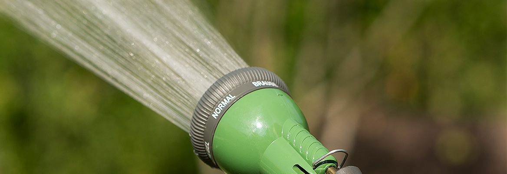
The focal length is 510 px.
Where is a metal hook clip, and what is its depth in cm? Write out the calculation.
Location: (330, 153)
Edge pixels: (311, 162), (347, 154)
Apparent size = √((347 − 311)² + (162 − 154)²) = 37 px
True size ≈ 1.9 cm
Distance from the camera = focal length × true size / apparent size = 510 × 1.9 / 37 = 26.2 cm
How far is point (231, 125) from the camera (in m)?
0.294
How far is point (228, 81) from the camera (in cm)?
30.3
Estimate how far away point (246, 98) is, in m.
0.298
